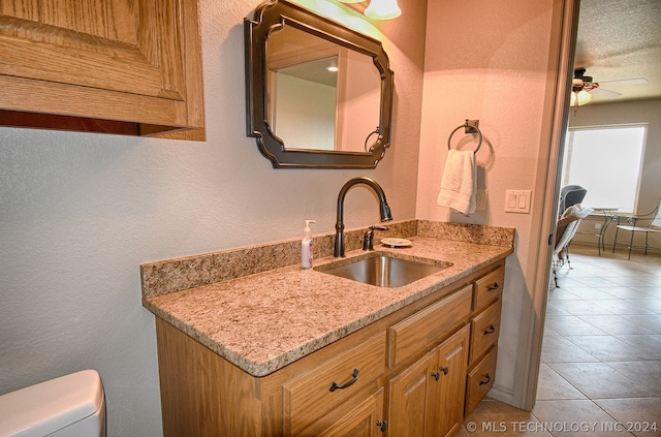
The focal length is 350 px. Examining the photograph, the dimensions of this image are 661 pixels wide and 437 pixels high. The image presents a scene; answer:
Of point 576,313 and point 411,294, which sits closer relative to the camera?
point 411,294

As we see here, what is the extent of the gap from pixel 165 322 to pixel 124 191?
0.39 metres

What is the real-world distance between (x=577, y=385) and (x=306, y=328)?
2163 mm

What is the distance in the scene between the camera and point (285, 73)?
1.32 m

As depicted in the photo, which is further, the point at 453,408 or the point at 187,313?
the point at 453,408

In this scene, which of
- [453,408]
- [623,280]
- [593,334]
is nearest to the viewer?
[453,408]

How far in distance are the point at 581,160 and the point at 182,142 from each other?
7356 millimetres

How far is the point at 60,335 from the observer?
0.88 metres

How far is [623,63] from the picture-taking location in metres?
3.87

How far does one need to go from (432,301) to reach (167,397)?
0.91 m

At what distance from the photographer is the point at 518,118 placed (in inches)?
70.1

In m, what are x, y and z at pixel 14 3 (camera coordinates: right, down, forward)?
(-0.47, -0.32, 0.51)

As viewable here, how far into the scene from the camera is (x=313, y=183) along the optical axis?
1486 millimetres

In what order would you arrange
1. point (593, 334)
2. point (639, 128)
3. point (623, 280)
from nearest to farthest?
point (593, 334), point (623, 280), point (639, 128)

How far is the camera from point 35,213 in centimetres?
83

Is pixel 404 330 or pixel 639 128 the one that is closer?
pixel 404 330

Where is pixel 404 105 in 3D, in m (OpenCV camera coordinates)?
(0.41, -0.63, 1.95)

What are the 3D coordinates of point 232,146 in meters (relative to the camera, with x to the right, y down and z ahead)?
(-0.33, -0.25, 1.19)

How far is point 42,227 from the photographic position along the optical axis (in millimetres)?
841

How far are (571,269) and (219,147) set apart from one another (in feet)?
17.3

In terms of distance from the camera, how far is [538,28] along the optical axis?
5.52 ft

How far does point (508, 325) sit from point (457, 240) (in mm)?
534

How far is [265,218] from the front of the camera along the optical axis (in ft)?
4.32
